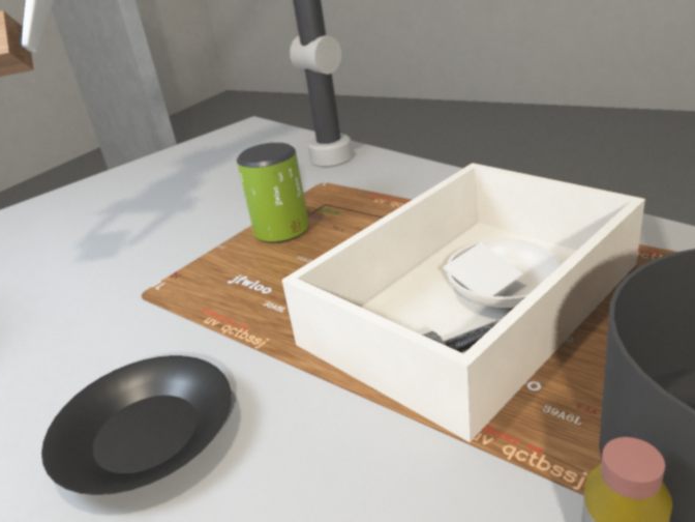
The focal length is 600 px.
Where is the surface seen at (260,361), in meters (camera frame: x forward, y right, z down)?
(0.573, -0.083, 0.096)

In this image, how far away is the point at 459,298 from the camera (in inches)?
24.03

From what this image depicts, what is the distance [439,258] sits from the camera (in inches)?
26.84

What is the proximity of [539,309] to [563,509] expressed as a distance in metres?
0.149

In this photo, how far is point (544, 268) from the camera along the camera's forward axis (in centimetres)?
61.2

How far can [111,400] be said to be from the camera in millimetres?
539

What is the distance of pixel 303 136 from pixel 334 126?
177 millimetres

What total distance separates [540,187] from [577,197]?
42 millimetres

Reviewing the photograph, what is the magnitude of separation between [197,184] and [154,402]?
51.4 centimetres

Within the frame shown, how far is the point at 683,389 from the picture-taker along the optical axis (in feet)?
1.534

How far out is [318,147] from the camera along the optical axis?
960 mm

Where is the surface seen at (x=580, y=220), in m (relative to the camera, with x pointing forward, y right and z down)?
(0.639, 0.247, -0.043)

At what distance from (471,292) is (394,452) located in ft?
0.583

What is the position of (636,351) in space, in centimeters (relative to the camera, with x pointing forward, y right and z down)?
(45.9, 22.0, 6.9)

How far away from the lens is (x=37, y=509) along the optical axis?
18.03 inches

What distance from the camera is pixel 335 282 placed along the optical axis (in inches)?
23.11

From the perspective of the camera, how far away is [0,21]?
1.985 ft
